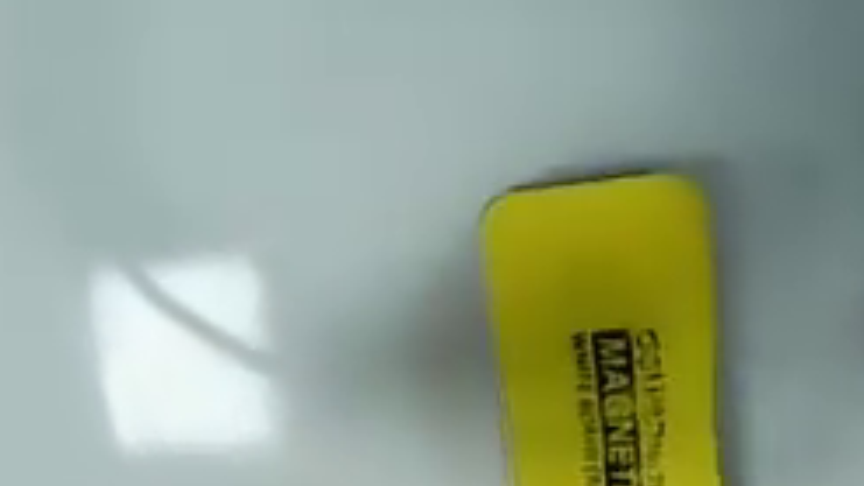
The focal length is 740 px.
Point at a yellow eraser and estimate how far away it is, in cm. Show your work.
Position in the image: (596, 267)
Opposite edges: (504, 418), (716, 393)
Size in pixels = √((716 - 504)² + (418 - 393)²) = 213 px
Real size ≈ 4.8 cm
Depth = focal length · real size / size in pixels = 740 · 4.8 / 213 = 16.7 cm
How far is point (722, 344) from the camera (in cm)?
18.2
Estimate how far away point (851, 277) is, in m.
0.179
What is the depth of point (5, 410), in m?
0.192
